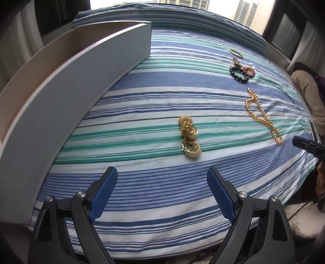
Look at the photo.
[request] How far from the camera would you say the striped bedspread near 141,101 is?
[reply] Approximately 206 mm.
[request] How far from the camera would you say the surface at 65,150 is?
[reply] Approximately 154 mm.
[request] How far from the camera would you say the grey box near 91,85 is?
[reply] Approximately 166 mm.
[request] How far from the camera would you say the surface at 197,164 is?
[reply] Approximately 164 mm.
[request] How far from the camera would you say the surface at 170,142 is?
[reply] Approximately 176 mm.
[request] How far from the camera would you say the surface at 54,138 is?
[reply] Approximately 134 mm.
